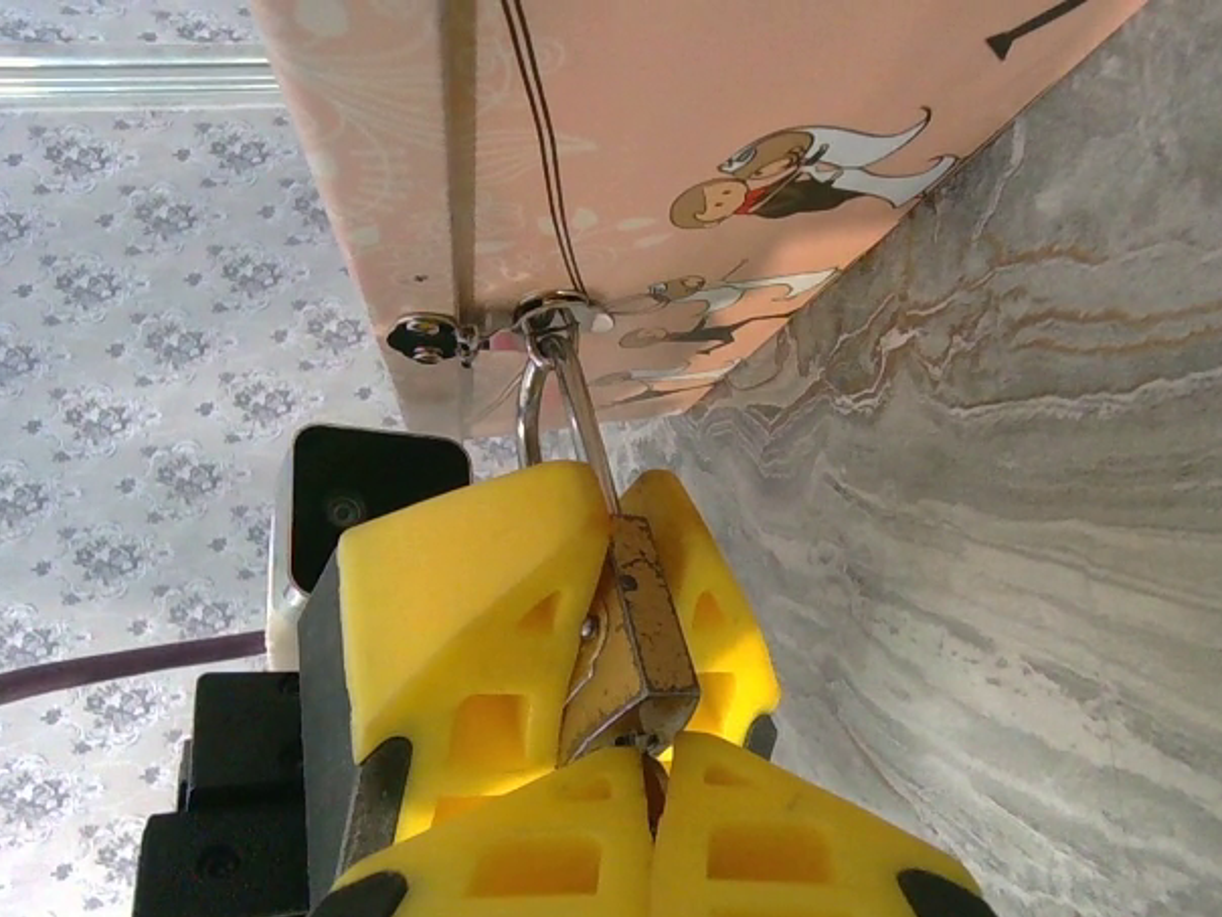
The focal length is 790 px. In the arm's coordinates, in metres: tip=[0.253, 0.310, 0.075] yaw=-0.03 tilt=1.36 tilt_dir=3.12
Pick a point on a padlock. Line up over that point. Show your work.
Padlock: at (636, 644)
Spot straight below the gripper: (651, 786)
Error right in the image: about -0.005 m
Error up in the image: about 0.018 m
Image right, in the arm's axes = (cos(yaw), sin(yaw)) = (cos(-0.03), sin(-0.03)) = (1.000, -0.030)
Image up, in the arm's axes = (-sin(yaw), cos(yaw)) = (0.030, 1.000)
Move = error right * image right + error up * image up = -0.005 * (1.000, -0.030) + 0.018 * (0.030, 1.000) = (-0.004, 0.018) m
New position = tip + move = (0.253, 0.310) + (-0.004, 0.018) = (0.249, 0.328) m
Distance to move = sqrt((-0.004)^2 + 0.018^2) = 0.018 m
Lined up already (within 0.02 m)? 0.018 < 0.02, so yes
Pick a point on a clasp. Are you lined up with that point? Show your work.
Clasp: at (559, 318)
Spot straight below the gripper: (651, 786)
Error right in the image: about -0.061 m
Error up in the image: about 0.041 m
Image right, in the arm's axes = (cos(yaw), sin(yaw)) = (cos(-0.03), sin(-0.03)) = (1.000, -0.030)
Image up, in the arm's axes = (-sin(yaw), cos(yaw)) = (0.030, 1.000)
Move = error right * image right + error up * image up = -0.061 * (1.000, -0.030) + 0.041 * (0.030, 1.000) = (-0.060, 0.043) m
New position = tip + move = (0.253, 0.310) + (-0.060, 0.043) = (0.193, 0.353) m
Distance to move = sqrt((-0.060)^2 + 0.043^2) = 0.074 m
Lined up (within 0.02 m)? 0.074 >= 0.02, so no
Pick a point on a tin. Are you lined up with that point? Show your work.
Tin: at (660, 122)
Spot straight below the gripper: (651, 786)
Error right in the image: about -0.024 m
Error up in the image: about 0.071 m
Image right, in the arm's axes = (cos(yaw), sin(yaw)) = (cos(-0.03), sin(-0.03)) = (1.000, -0.030)
Image up, in the arm's axes = (-sin(yaw), cos(yaw)) = (0.030, 1.000)
Move = error right * image right + error up * image up = -0.024 * (1.000, -0.030) + 0.071 * (0.030, 1.000) = (-0.022, 0.072) m
New position = tip + move = (0.253, 0.310) + (-0.022, 0.072) = (0.231, 0.382) m
Distance to move = sqrt((-0.022)^2 + 0.072^2) = 0.075 m
Lined up (within 0.02 m)? 0.075 >= 0.02, so no
